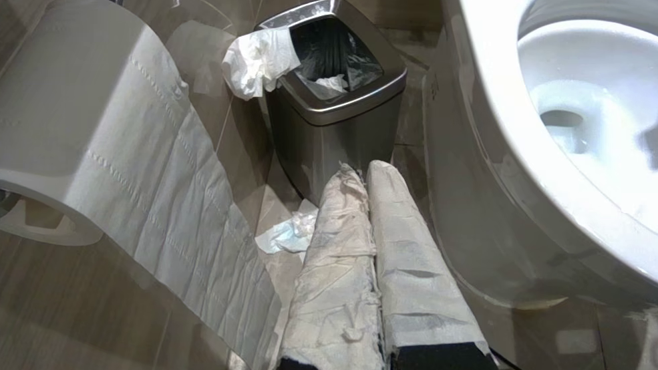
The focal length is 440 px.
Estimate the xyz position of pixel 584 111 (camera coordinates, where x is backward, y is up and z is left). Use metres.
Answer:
(-0.658, 0.110, -0.380)

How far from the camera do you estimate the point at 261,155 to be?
0.85 m

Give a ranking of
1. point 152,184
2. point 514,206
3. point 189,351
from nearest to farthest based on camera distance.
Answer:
point 152,184, point 514,206, point 189,351

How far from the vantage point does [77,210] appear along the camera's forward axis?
0.547 ft

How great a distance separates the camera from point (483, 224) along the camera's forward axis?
710mm

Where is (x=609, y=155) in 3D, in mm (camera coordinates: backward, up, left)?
(-608, 40, -388)

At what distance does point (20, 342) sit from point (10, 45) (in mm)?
179

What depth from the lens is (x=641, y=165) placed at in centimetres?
57.4

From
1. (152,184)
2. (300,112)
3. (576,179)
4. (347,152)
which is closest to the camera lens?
(152,184)

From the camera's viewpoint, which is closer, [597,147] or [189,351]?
[189,351]

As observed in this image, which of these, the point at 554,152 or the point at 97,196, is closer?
the point at 97,196

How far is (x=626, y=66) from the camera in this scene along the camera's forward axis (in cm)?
61.2

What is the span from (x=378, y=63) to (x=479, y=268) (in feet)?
1.27

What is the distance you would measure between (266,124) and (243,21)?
0.749 ft

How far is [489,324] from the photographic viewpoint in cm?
74.8

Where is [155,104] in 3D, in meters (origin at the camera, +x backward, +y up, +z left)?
(-0.224, 0.041, 0.089)

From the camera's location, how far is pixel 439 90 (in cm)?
87.4

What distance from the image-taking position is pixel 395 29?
3.823 feet

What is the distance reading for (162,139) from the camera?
0.23 meters

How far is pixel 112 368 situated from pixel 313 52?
1.903 feet

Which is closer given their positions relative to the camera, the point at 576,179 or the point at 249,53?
the point at 576,179

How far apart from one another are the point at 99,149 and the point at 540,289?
68.9 centimetres

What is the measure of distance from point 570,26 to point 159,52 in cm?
57.7
